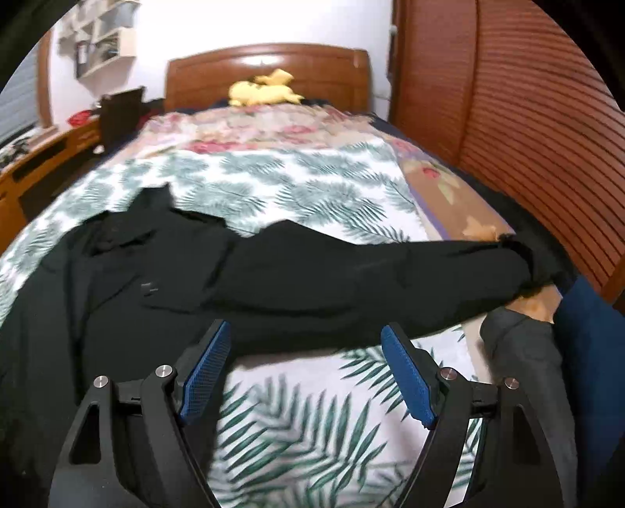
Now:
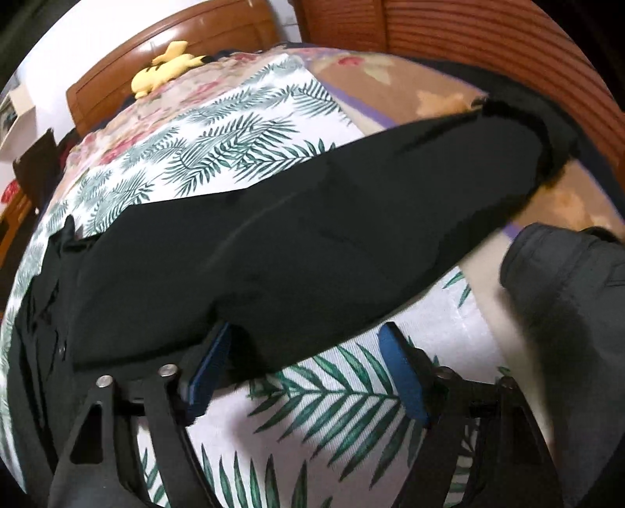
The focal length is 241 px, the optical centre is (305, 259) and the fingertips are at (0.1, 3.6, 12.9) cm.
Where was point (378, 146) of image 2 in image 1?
[437, 249]
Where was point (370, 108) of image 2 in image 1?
[436, 219]
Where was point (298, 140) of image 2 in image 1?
[386, 224]
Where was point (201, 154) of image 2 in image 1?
[312, 200]
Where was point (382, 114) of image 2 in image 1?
[442, 227]
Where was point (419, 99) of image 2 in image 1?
[467, 222]
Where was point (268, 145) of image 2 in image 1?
[366, 218]
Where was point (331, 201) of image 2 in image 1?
[408, 273]
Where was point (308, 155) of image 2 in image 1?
[393, 238]
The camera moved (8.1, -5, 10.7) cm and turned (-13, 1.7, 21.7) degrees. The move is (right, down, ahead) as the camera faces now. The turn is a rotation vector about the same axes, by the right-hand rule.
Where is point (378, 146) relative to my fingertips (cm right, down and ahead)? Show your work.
In image 1: (437, 249)
Lens distortion: too large to triangulate
Depth ≈ 16.7 cm
Right of the camera ≈ 5.7 cm
Down from the camera ≈ -8.8 cm
From the fingertips = (right, down, depth) - fingertips = (5.7, -8.8, 16.7) - (0.1, 3.6, 12.9) = (5.6, -12.4, 3.8) cm
Between the fingers? no
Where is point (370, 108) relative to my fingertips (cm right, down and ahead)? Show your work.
In image 1: (436, 219)
Lens distortion: too large to triangulate
Depth ≈ 22.5 cm
Right of the camera ≈ 7.2 cm
Down from the camera ≈ -17.0 cm
From the fingertips = (right, down, depth) - fingertips = (7.2, -17.0, 22.5) - (0.1, 3.6, 12.9) = (7.1, -20.6, 9.6) cm
Between the fingers? no
